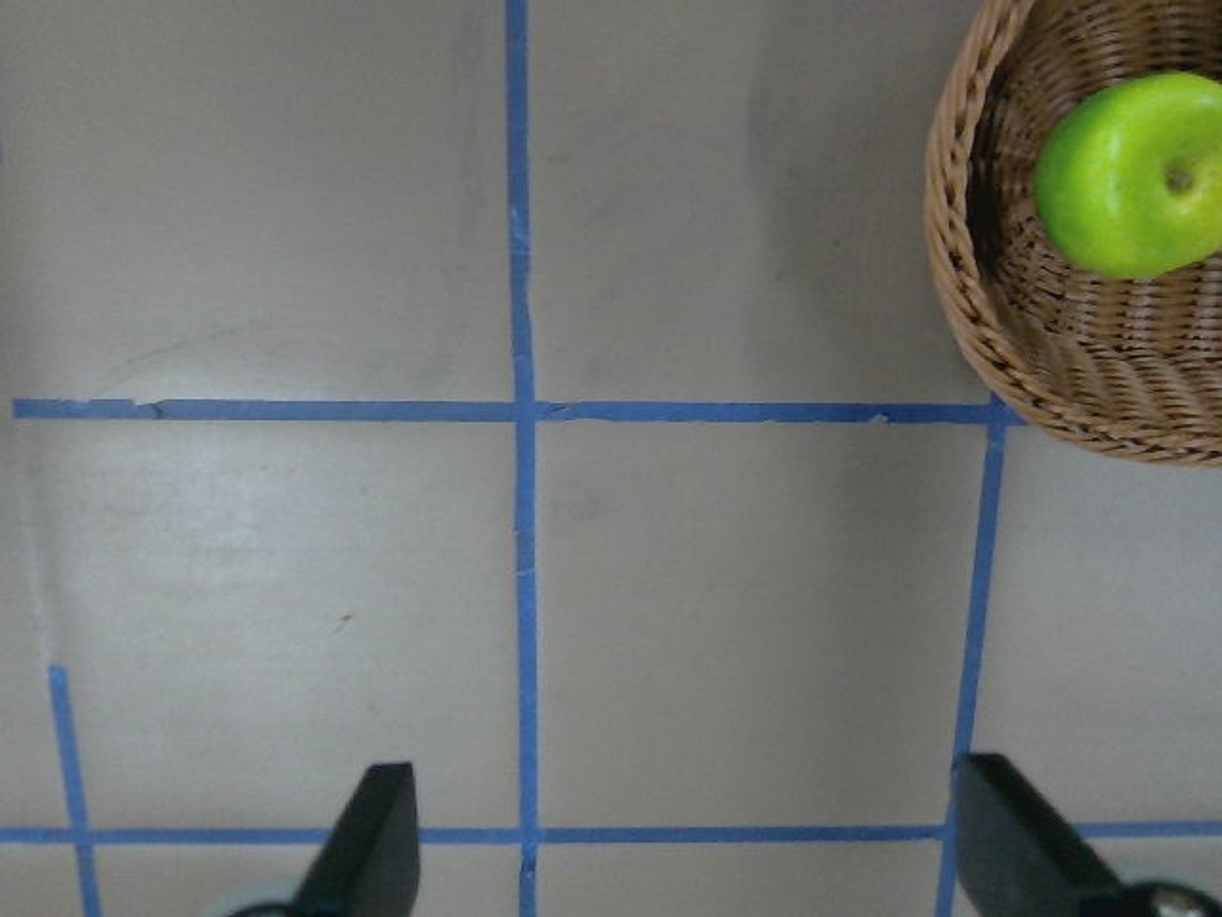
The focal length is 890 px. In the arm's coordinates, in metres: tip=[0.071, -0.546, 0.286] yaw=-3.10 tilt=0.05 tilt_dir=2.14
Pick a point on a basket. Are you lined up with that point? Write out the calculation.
Basket: pixel (1110, 363)
Spot straight below the gripper: (625, 486)
Gap right in the image ≈ 0.229 m
Gap up in the image ≈ 0.056 m
Image right, in the arm's axes = (cos(yaw), sin(yaw)) = (cos(-3.10), sin(-3.10)) = (-0.999, -0.042)
Image up, in the arm's axes = (-sin(yaw), cos(yaw)) = (0.042, -0.999)
Move = gap right × image right + gap up × image up = 0.229 × (-0.999, -0.042) + 0.056 × (0.042, -0.999) = (-0.226, -0.066) m
New position = tip + move = (0.071, -0.546) + (-0.226, -0.066) = (-0.155, -0.612) m
Length of the move = √((-0.226)² + (-0.066)²) = 0.235 m
Lined up (within 0.02 m)? 0.235 ≥ 0.02, so no
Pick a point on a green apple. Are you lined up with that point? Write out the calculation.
Green apple: pixel (1131, 163)
Spot straight below the gripper: (625, 486)
Gap right in the image ≈ 0.195 m
Gap up in the image ≈ 0.136 m
Image right, in the arm's axes = (cos(yaw), sin(yaw)) = (cos(-3.10), sin(-3.10)) = (-0.999, -0.042)
Image up, in the arm's axes = (-sin(yaw), cos(yaw)) = (0.042, -0.999)
Move = gap right × image right + gap up × image up = 0.195 × (-0.999, -0.042) + 0.136 × (0.042, -0.999) = (-0.189, -0.144) m
New position = tip + move = (0.071, -0.546) + (-0.189, -0.144) = (-0.118, -0.690) m
Length of the move = √((-0.189)² + (-0.144)²) = 0.238 m
Lined up (within 0.02 m)? 0.238 ≥ 0.02, so no
